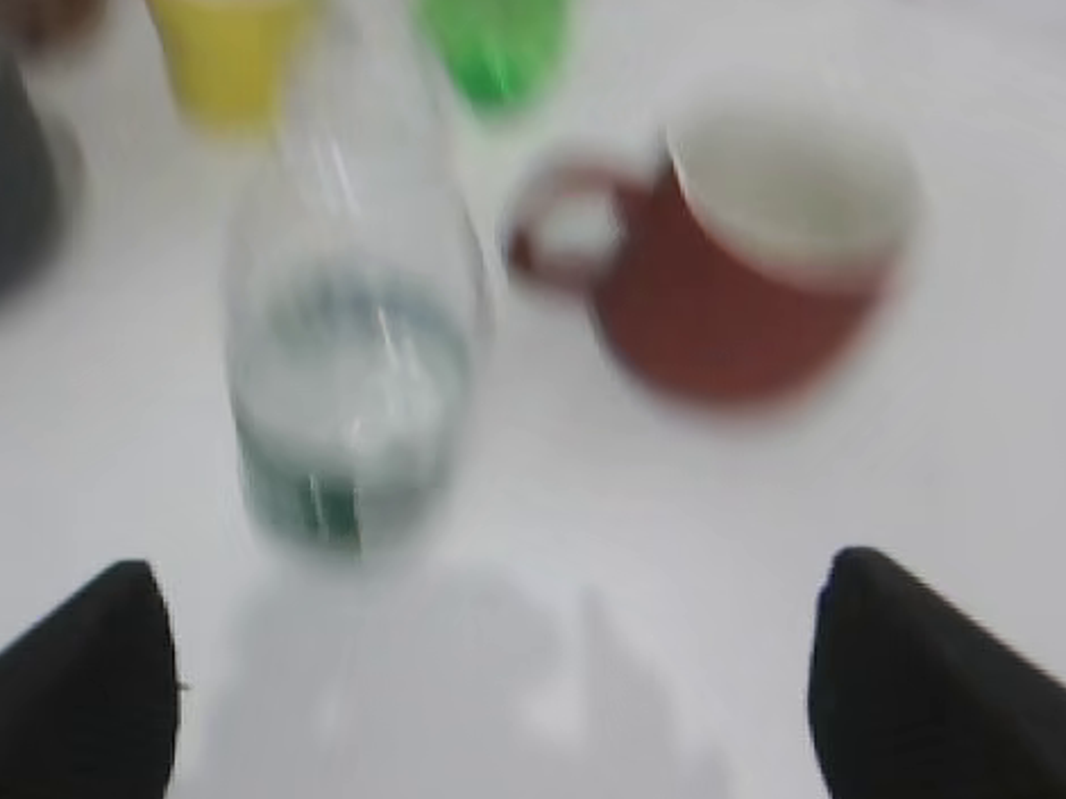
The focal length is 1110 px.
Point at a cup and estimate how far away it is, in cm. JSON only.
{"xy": [751, 259], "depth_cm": 26.7}
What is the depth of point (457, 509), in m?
0.30
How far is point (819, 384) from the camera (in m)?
0.33
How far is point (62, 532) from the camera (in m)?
0.29
